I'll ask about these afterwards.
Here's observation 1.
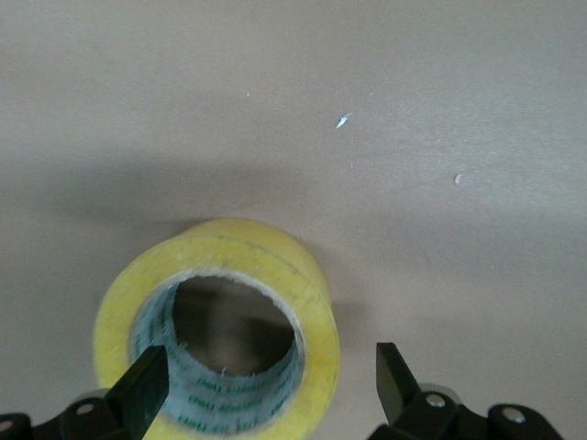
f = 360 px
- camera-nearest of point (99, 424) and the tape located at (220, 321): point (99, 424)
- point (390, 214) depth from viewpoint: 188 mm
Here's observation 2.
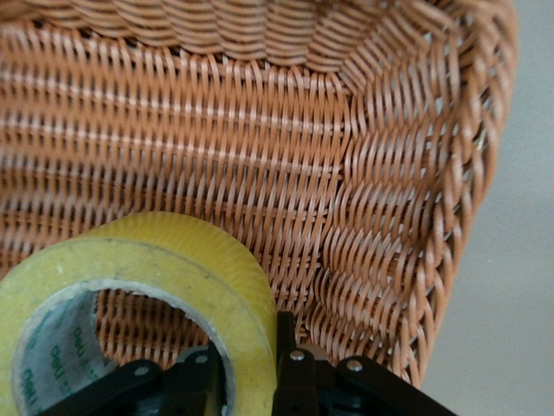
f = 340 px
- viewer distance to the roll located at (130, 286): 104 mm
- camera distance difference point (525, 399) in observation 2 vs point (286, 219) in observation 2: 33 mm
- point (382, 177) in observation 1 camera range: 185 mm
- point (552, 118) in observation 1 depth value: 178 mm
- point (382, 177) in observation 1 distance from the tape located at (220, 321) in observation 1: 118 mm
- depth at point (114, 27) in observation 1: 179 mm
